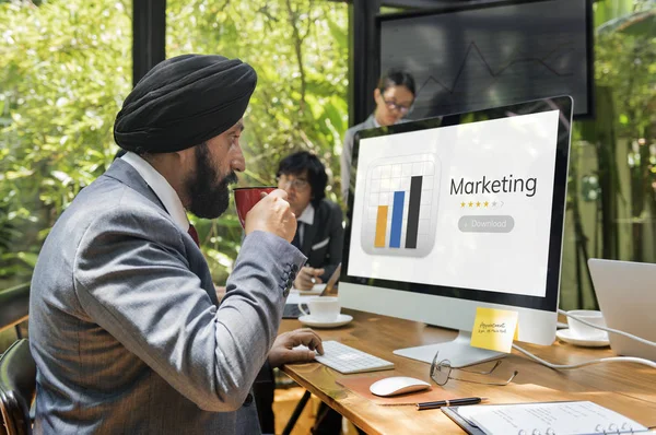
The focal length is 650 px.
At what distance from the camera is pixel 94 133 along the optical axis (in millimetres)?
3312

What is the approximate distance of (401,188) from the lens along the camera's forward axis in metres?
1.52

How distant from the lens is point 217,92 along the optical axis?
110cm

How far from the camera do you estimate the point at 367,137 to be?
1.67 m

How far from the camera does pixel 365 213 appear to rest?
162 centimetres

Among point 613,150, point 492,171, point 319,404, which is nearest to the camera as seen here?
point 492,171

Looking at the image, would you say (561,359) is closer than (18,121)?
Yes

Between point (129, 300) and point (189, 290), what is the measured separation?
0.08 metres

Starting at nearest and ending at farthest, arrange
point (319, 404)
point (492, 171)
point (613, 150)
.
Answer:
point (492, 171) < point (319, 404) < point (613, 150)

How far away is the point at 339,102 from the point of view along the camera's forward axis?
3953 millimetres

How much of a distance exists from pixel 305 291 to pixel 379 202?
32.0 inches

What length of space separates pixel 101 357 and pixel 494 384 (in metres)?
0.67

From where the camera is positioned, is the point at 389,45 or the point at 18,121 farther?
the point at 389,45

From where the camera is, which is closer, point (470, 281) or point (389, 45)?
point (470, 281)

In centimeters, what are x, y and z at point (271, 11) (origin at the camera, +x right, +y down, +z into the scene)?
(-32, -117, 369)

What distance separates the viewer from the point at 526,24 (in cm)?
347

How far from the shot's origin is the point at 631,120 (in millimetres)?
3594

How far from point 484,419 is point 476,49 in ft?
9.76

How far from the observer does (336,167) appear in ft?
12.8

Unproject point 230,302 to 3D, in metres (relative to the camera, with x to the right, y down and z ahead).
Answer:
(-0.15, 0.13, 0.97)

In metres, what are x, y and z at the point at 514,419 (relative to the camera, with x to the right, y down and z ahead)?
(0.27, 0.29, 0.93)

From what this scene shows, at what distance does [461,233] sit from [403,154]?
0.89ft

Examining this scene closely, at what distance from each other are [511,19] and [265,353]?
3.03 metres
